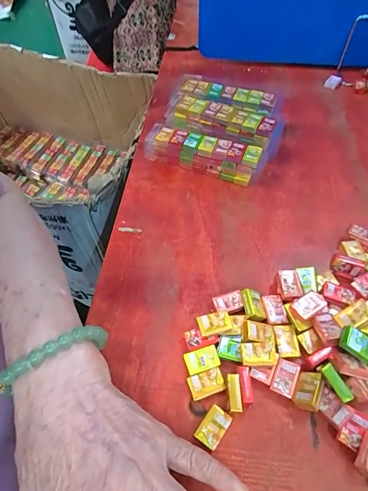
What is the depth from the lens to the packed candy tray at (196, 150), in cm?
37.9
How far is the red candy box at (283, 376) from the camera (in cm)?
24.1
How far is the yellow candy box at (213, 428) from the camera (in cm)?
22.5
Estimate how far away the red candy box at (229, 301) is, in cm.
28.1
